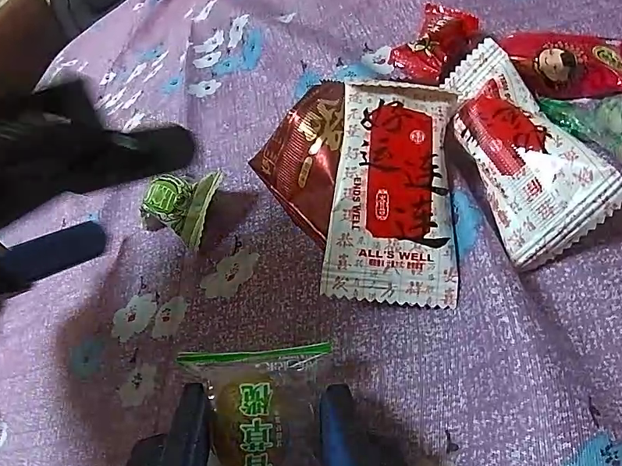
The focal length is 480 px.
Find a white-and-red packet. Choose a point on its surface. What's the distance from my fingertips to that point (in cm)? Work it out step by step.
Where the fingertips would meet: pixel (264, 404), depth ≈ 12.9 cm
White-and-red packet: pixel (391, 232), depth ≈ 13.6 cm
Forward = object depth - fingertip depth = 13.6 - 12.9 = 0.7 cm
Right of the fingertips ≈ 3.7 cm
Down from the fingertips ≈ -4.8 cm
Straight-line distance = √(forward² + right² + down²) = √(0.7² + 3.7² + (-4.8)²) = 6.1 cm
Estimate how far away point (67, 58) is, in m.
0.61
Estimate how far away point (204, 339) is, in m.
0.17
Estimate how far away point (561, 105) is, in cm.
12.8
